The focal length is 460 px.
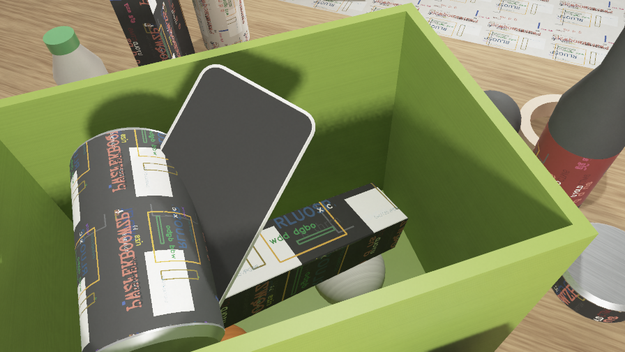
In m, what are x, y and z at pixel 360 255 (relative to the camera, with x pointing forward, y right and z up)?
(0.364, 0.038, -0.063)

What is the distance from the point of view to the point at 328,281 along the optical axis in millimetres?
383

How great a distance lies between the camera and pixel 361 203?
372 millimetres

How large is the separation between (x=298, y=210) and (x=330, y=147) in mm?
85

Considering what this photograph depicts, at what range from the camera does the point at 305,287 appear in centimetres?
34.3

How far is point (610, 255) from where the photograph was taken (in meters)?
0.406

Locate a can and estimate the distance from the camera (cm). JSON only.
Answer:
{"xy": [139, 249], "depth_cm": 21.9}

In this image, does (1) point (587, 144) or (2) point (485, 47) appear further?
(2) point (485, 47)

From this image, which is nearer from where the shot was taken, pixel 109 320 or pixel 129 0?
pixel 109 320

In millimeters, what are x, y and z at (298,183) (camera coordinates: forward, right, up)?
(441, -14, -7)

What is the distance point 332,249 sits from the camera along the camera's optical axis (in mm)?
331

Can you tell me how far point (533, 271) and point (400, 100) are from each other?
19.2 centimetres

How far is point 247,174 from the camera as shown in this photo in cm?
26.1

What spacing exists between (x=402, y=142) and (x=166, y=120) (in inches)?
7.72

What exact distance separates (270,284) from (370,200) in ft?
0.374

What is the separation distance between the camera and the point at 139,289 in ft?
0.687

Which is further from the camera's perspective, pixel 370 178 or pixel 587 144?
pixel 370 178

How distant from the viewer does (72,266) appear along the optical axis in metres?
0.360
